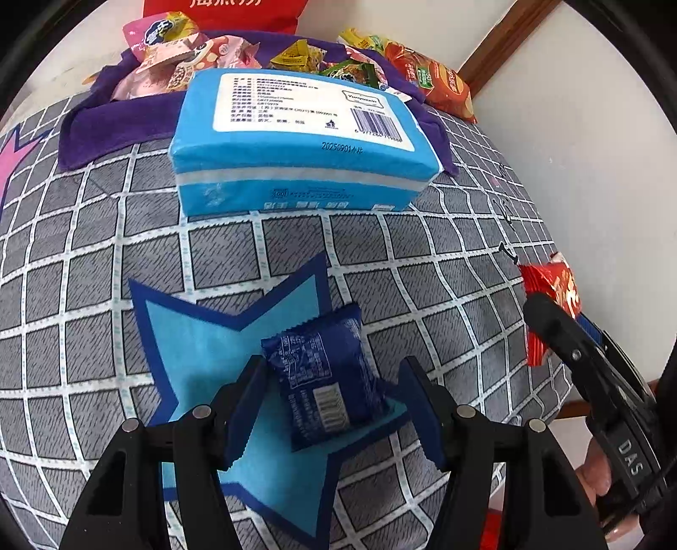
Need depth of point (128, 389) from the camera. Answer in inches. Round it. 3 in
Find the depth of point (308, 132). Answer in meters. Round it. 0.11 m
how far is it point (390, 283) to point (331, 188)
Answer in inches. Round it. 3 in
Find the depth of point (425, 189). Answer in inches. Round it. 8 in
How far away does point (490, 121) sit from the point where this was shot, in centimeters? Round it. 46 cm
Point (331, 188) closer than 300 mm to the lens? Yes
